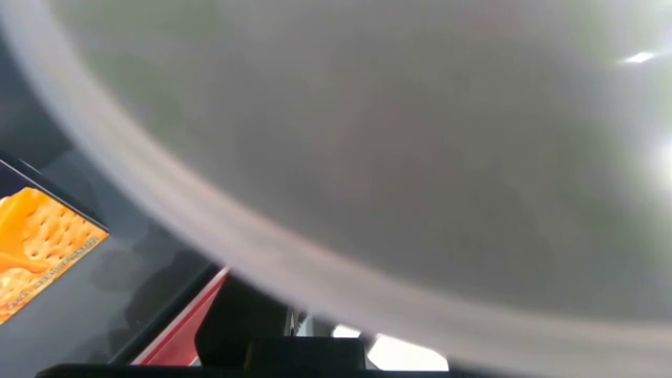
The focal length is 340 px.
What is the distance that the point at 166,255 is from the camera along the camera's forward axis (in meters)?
0.220

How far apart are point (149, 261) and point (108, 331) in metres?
0.045

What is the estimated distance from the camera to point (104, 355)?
0.199m

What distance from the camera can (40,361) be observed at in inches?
7.60

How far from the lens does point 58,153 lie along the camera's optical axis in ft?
0.736

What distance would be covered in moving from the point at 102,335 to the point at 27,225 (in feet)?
0.261

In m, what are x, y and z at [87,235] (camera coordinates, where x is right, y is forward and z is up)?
(-0.148, 0.203, -0.025)

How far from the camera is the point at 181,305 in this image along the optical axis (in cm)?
21.3

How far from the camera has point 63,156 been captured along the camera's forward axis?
22.3 centimetres

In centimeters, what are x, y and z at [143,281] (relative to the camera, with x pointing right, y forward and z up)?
(-12.0, 21.3, -5.5)

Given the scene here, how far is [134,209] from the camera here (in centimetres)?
22.1

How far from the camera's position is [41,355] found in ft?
0.633

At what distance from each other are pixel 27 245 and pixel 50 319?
0.057m

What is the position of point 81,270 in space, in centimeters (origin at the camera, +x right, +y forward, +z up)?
(-15.6, 20.8, -4.7)

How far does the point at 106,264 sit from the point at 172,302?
1.88 inches

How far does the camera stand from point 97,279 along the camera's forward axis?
208mm

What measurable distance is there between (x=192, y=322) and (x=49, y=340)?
0.265 feet

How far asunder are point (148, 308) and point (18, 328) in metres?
0.068
